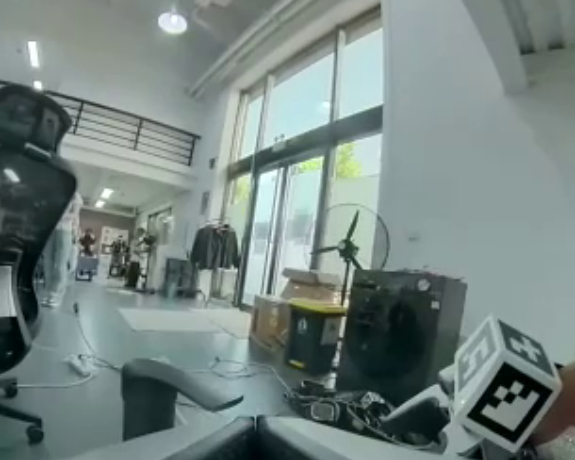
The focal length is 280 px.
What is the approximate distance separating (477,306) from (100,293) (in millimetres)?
5209

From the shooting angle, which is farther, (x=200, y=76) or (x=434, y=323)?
(x=200, y=76)

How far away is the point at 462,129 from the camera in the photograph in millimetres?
2310

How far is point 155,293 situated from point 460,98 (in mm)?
5764

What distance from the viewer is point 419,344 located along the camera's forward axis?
1501mm

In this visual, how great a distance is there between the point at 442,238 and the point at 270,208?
116.85 inches

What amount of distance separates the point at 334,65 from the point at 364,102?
38.26 inches

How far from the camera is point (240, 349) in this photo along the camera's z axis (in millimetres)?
2554

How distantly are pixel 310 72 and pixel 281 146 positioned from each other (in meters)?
1.395

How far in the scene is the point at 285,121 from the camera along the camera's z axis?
4.936 metres

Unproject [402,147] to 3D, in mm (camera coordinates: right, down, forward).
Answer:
(1130, -823, 2768)

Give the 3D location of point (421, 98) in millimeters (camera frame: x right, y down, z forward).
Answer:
(1316, -1309, 2673)

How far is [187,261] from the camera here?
566.1cm

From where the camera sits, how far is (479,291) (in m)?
1.990

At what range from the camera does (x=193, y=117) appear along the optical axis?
6626 millimetres

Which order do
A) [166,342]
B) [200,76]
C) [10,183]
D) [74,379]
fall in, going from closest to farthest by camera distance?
[10,183], [74,379], [166,342], [200,76]

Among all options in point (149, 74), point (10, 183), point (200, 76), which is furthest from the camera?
point (200, 76)

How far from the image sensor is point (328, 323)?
7.238 ft

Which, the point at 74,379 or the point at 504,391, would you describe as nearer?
the point at 504,391

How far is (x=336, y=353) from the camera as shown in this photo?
227.9 cm

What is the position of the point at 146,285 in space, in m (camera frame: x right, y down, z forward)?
(-3.252, 1.222, 5.992)

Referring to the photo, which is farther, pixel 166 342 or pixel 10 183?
pixel 166 342

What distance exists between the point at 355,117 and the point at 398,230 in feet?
5.733
